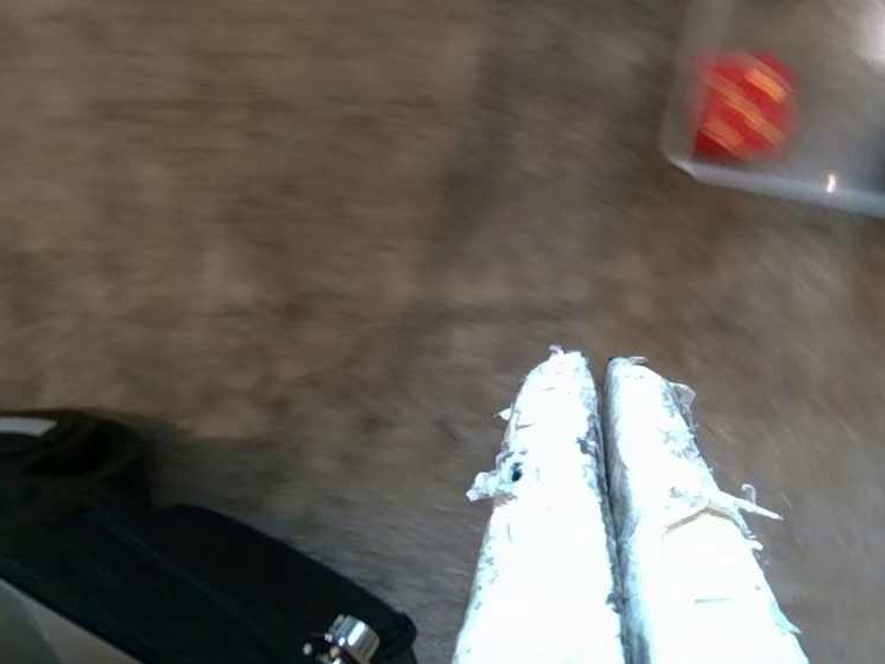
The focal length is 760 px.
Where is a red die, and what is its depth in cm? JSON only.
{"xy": [744, 119], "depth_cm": 39.3}
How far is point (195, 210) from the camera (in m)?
0.474
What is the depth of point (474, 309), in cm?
49.1
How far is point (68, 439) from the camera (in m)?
0.463
